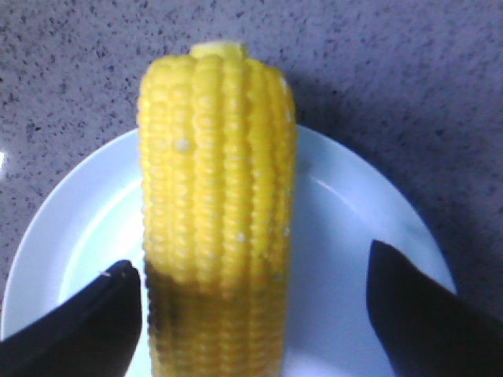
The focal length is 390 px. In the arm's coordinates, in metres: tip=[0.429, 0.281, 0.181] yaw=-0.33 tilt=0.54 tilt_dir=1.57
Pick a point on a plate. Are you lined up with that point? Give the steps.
Plate: pixel (86, 227)
Going straight down, the gripper lands at: (258, 285)
Offset right in the picture: about -0.084 m
Offset up in the picture: about 0.021 m
Picture right, in the arm's axes = (cos(yaw), sin(yaw)) = (cos(-0.33), sin(-0.33)) = (0.946, -0.324)
Picture up, in the arm's axes = (-sin(yaw), cos(yaw)) = (0.324, 0.946)
Move = offset right * picture right + offset up * picture up = -0.084 * (0.946, -0.324) + 0.021 * (0.324, 0.946) = (-0.073, 0.047) m
New position = tip + move = (0.429, 0.281) + (-0.073, 0.047) = (0.356, 0.328) m
Distance to move = sqrt((-0.073)^2 + 0.047^2) = 0.087 m
Lined up (within 0.02 m)? 0.087 >= 0.02, so no
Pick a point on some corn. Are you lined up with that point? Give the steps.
Corn: pixel (217, 111)
Going straight down, the gripper lands at: (258, 285)
Offset right in the picture: about -0.006 m
Offset up in the picture: about 0.049 m
Picture right, in the arm's axes = (cos(yaw), sin(yaw)) = (cos(-0.33), sin(-0.33)) = (0.946, -0.324)
Picture up, in the arm's axes = (-sin(yaw), cos(yaw)) = (0.324, 0.946)
Move = offset right * picture right + offset up * picture up = -0.006 * (0.946, -0.324) + 0.049 * (0.324, 0.946) = (0.010, 0.048) m
New position = tip + move = (0.429, 0.281) + (0.010, 0.048) = (0.439, 0.329) m
Distance to move = sqrt(0.010^2 + 0.048^2) = 0.049 m
Lined up (within 0.02 m)? 0.049 >= 0.02, so no
